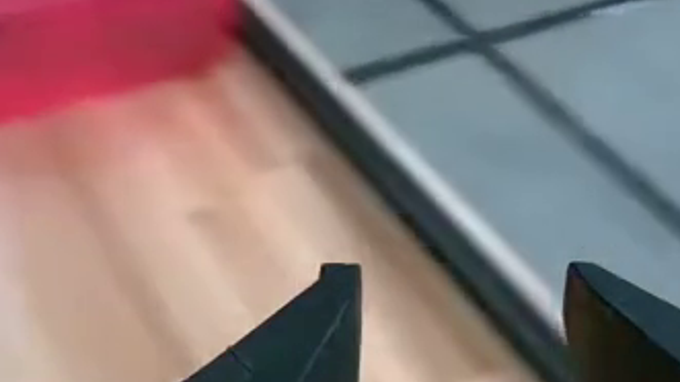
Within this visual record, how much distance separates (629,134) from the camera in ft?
5.701

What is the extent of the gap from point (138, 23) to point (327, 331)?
14.21 inches

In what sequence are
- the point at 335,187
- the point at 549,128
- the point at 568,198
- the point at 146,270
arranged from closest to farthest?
the point at 146,270 < the point at 335,187 < the point at 568,198 < the point at 549,128

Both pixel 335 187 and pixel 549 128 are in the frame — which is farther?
pixel 549 128

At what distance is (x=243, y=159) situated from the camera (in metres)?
0.403

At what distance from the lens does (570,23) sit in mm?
2080

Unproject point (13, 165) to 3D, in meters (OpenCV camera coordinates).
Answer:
(-0.178, -0.014, 0.389)

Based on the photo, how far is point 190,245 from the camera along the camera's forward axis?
0.358 m

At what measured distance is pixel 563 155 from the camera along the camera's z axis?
1658mm

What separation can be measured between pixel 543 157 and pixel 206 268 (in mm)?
1428

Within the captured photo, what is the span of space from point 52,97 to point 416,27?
1.694m

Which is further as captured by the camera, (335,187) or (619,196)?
(619,196)

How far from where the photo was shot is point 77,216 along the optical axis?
1.202ft

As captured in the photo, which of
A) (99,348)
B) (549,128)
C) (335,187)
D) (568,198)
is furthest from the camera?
(549,128)

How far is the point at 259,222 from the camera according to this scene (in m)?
0.372

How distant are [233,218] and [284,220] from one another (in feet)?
0.090

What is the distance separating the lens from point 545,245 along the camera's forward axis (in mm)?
1451

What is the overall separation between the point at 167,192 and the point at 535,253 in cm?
118.6

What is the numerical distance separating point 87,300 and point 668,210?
153.4 centimetres

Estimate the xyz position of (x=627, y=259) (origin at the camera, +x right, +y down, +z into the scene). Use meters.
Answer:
(0.649, 0.155, 1.442)

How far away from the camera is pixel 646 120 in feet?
5.855

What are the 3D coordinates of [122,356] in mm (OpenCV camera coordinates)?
(-97, 75, 314)

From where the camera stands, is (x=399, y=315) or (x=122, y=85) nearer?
(x=399, y=315)
